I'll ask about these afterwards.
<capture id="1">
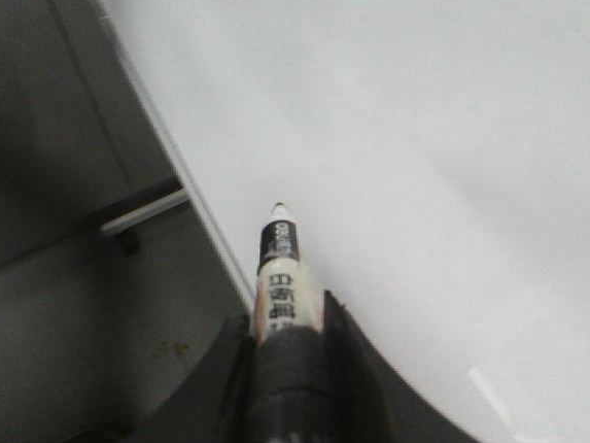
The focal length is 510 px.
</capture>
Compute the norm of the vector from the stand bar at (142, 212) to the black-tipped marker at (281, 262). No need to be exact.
The black-tipped marker at (281, 262) lies at a distance from the stand bar at (142, 212) of about 111 cm.

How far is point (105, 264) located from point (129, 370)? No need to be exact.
As the crow flies, point (105, 264) to point (129, 370) is 26 cm.

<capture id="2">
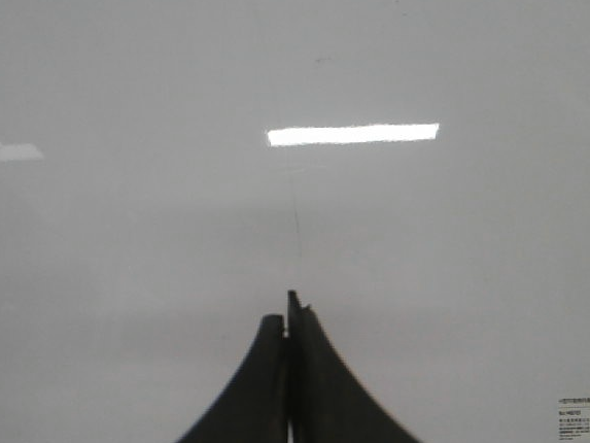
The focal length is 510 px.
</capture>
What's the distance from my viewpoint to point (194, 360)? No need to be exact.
The distance between the lens and point (194, 360) is 33 cm.

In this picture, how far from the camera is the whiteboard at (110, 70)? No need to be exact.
The distance from the camera to the whiteboard at (110, 70) is 31 cm.

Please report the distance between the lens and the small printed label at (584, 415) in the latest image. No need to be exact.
The camera depth at the small printed label at (584, 415) in the latest image is 34 cm.

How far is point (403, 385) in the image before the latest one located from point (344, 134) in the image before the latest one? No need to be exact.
The vector from point (403, 385) in the image before the latest one to point (344, 134) in the image before the latest one has a length of 32 cm.

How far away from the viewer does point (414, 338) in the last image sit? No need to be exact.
Looking through the camera, point (414, 338) in the last image is about 33 cm away.

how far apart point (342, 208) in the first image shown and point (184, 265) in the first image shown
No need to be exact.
The distance of point (342, 208) in the first image shown from point (184, 265) in the first image shown is about 86 cm.

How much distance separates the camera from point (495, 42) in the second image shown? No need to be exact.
The distance from the camera to point (495, 42) in the second image shown is 30 cm.

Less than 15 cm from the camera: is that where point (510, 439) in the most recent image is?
no

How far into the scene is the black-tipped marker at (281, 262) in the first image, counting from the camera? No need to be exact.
The distance between the lens and the black-tipped marker at (281, 262) in the first image is 13 cm.

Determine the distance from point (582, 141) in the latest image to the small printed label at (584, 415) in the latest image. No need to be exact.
From point (582, 141) in the latest image to the small printed label at (584, 415) in the latest image it is 18 cm.

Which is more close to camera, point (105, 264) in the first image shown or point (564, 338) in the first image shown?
Of point (105, 264) in the first image shown and point (564, 338) in the first image shown, the camera is closer to point (564, 338) in the first image shown.

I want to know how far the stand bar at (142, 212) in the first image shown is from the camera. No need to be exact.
The distance from the camera to the stand bar at (142, 212) in the first image shown is 117 cm.

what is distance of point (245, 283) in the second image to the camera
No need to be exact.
The estimated depth of point (245, 283) in the second image from the camera is 32 cm.

